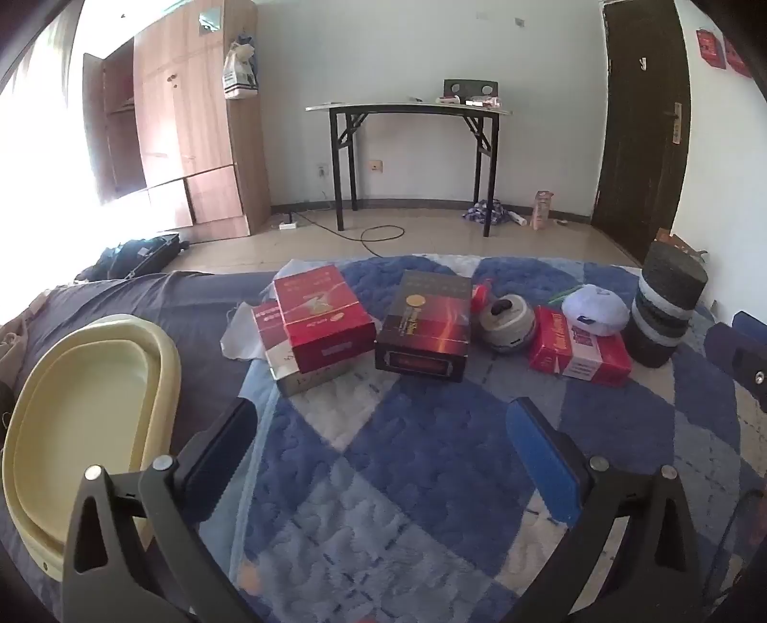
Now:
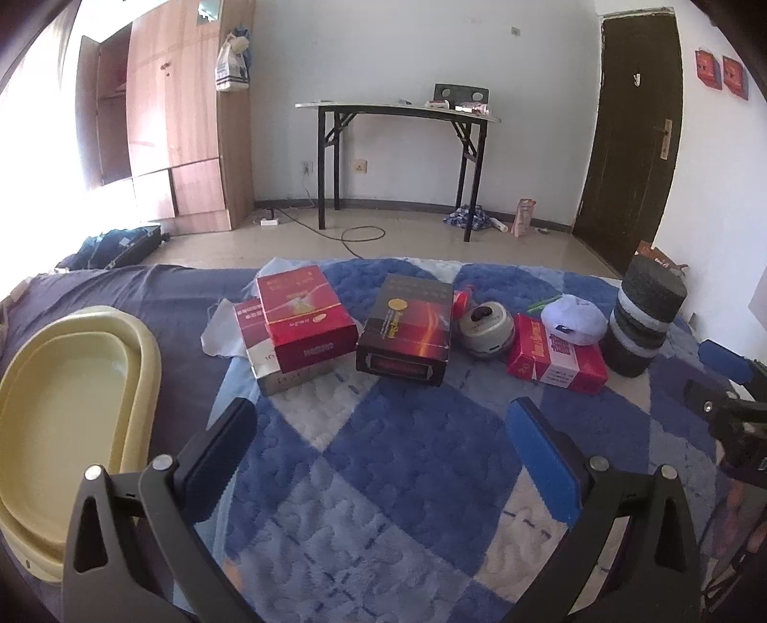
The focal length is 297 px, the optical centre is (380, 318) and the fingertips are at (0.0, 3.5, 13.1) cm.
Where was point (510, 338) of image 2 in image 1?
[531, 330]
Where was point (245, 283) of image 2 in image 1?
[263, 286]
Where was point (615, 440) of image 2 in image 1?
[639, 434]
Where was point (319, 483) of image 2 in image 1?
[339, 483]
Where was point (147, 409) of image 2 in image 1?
[167, 412]
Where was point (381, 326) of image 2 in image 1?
[399, 323]
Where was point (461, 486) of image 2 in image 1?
[483, 485]
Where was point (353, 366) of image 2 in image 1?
[372, 365]
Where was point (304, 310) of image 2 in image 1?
[322, 309]
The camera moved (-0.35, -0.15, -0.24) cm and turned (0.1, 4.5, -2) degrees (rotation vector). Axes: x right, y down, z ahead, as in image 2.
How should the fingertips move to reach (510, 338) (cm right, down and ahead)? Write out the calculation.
Match in image 1: (531, 330)
Lens distortion: small
Without the rotation = (531, 330) rotated by (-0.1, -4.5, 2) degrees = (502, 335)
Disparity in x = 502 - 510 = -8 px, too small to triangulate
Depth by eye: about 21.6 cm
Right of the camera: about 10.1 cm
Down from the camera: about 1.5 cm
Offset = (right, down, depth) - fingertips = (10.1, 1.5, 21.6) - (0.0, 3.5, 13.1) = (10.1, -2.0, 8.5) cm
Would closing now pinch that exact spot? no
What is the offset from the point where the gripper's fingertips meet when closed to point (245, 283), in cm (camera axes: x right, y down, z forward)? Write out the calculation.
Match in image 1: (263, 286)
Lens distortion: small
Without the rotation = (263, 286) rotated by (-0.1, -4.5, 2) degrees = (236, 281)
Disparity in x = 236 - 245 = -9 px, too small to triangulate
Depth by eye: about 29.8 cm
Right of the camera: about -14.8 cm
Down from the camera: about -3.8 cm
Offset = (right, down, depth) - fingertips = (-14.8, -3.8, 29.8) - (0.0, 3.5, 13.1) = (-14.8, -7.3, 16.7) cm
Would closing now pinch that exact spot? no
